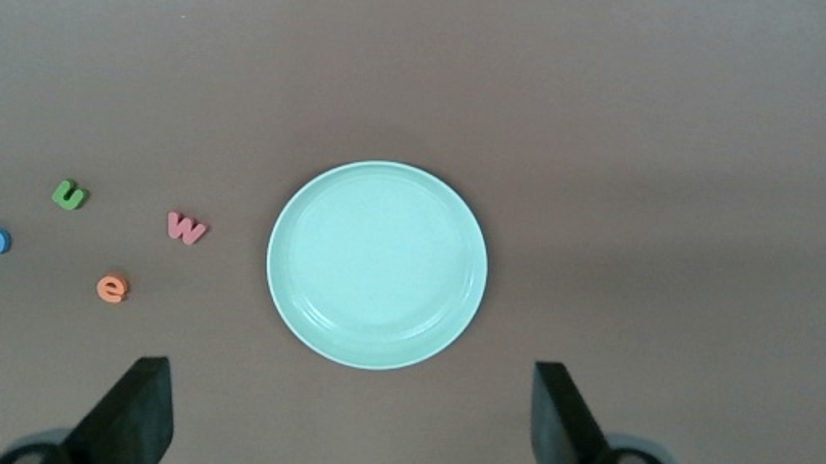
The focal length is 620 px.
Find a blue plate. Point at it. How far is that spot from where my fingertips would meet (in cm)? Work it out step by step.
Where the fingertips would meet: at (357, 375), depth ≈ 16.4 cm
Blue plate: at (378, 267), depth ≈ 57.6 cm
Forward = object depth - fingertip depth = 57.6 - 16.4 = 41.2 cm
Right of the fingertips ≈ -0.7 cm
Down from the fingertips ≈ 4.9 cm
Straight-line distance = √(forward² + right² + down²) = √(41.2² + (-0.7)² + 4.9²) = 41.5 cm
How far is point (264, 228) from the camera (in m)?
0.57
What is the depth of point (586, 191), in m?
0.57
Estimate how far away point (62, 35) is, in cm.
54.4
